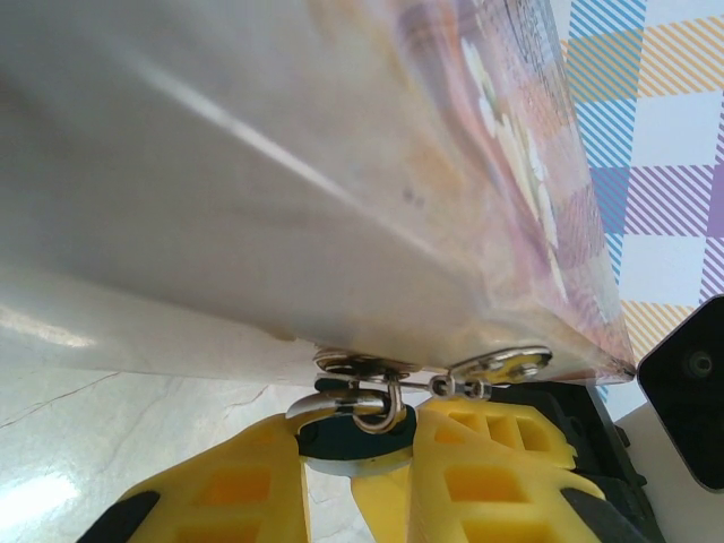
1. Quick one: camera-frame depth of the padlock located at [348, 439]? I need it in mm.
88 millimeters
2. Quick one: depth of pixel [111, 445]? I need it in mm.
155 millimeters
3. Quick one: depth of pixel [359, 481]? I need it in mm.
117 millimeters
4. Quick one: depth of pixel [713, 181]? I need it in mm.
538 millimeters
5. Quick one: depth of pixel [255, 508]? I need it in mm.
59 millimeters
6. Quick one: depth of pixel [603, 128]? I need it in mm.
594 millimeters
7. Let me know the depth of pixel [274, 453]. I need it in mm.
74 millimeters
